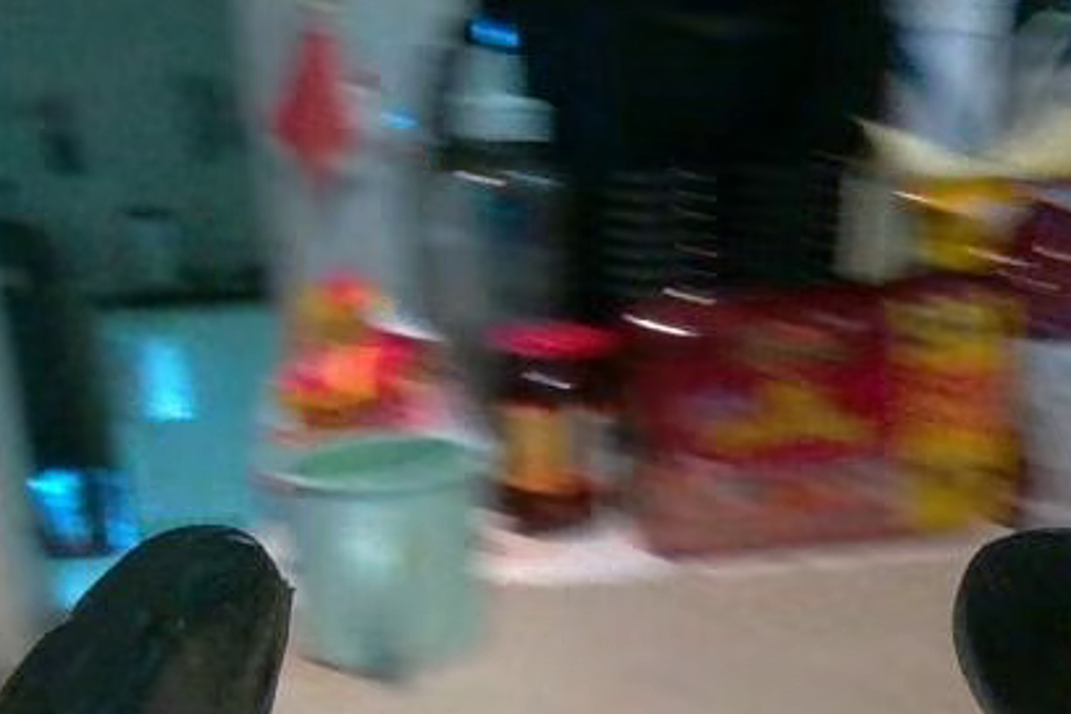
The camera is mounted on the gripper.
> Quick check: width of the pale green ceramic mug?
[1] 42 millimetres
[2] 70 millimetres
[2]
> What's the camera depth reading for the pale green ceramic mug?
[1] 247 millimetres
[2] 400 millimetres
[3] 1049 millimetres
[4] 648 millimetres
[2]
